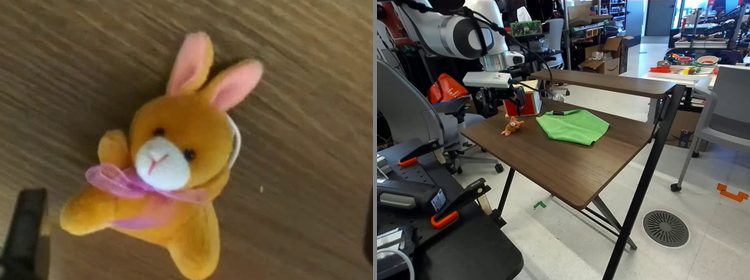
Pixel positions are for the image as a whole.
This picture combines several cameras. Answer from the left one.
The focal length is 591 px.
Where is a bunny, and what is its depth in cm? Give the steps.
Location: (172, 161)
Edges: (139, 238), (212, 47)
Size in the image = sqrt((212 - 139)^2 + (238 - 47)^2) = 204 px
Actual size: about 7.4 cm
Depth = focal length * actual size / size in the image = 591 * 7.4 / 204 = 21.4 cm
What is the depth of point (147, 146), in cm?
20.3
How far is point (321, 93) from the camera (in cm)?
23.0
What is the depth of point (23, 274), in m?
0.113
